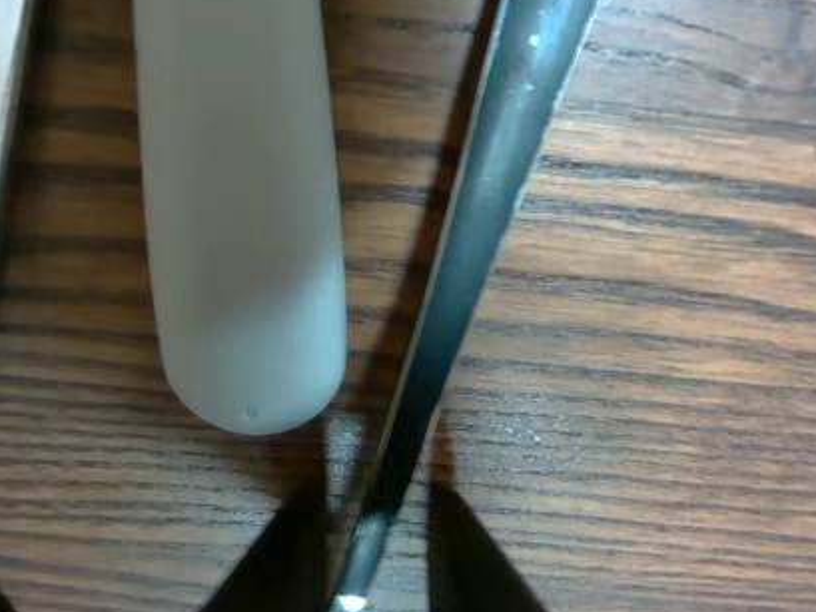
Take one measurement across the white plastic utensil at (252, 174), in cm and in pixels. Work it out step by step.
Physical span ≈ 2.1 cm
Edges: (143, 182), (334, 169)
Span in pixels = sqrt((334 - 143)^2 + (182 - 169)^2) = 191 px
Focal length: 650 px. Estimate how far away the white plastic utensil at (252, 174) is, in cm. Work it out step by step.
Depth = focal length * physical span / span in pixels = 650 * 2.1 / 191 = 7.1 cm
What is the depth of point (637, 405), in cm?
8.9
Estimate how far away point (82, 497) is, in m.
0.093
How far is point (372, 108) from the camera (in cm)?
7.1
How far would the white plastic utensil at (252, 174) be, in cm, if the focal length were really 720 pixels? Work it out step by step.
Depth = focal length * physical span / span in pixels = 720 * 2.1 / 191 = 7.9 cm
